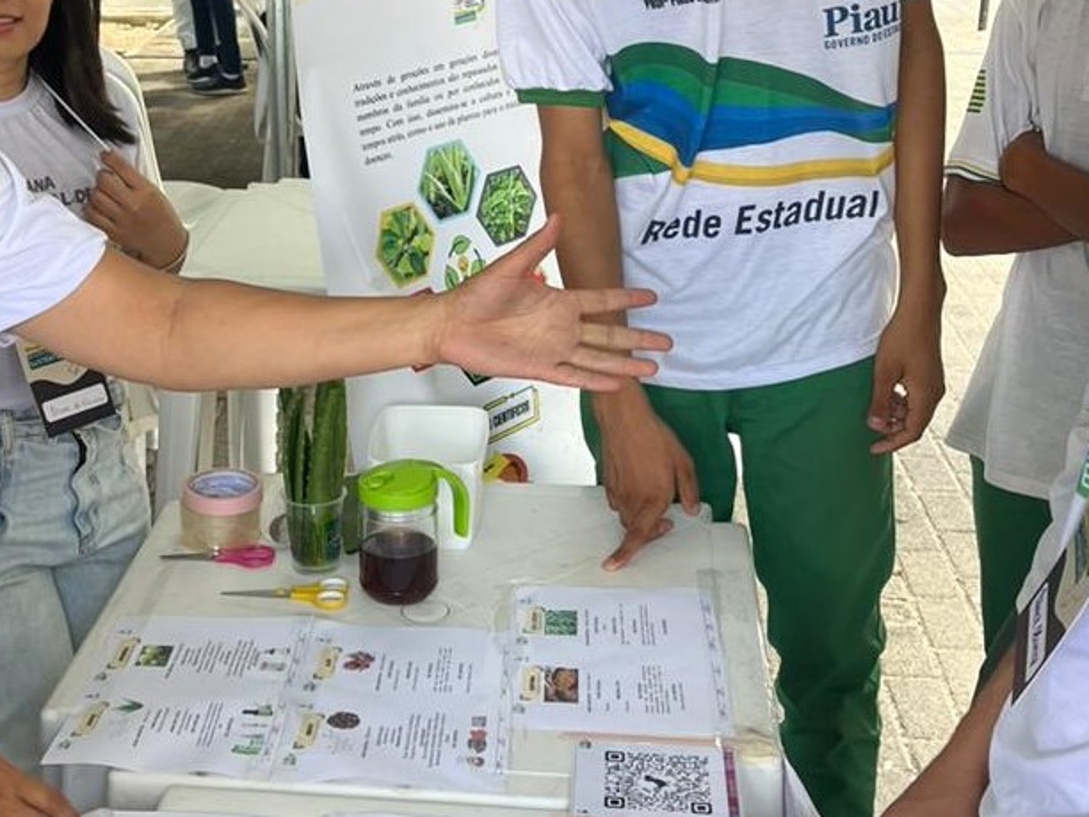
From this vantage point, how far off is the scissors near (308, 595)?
2.30 m
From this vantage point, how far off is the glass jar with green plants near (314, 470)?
2.34 m
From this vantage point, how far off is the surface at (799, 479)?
2.54 m
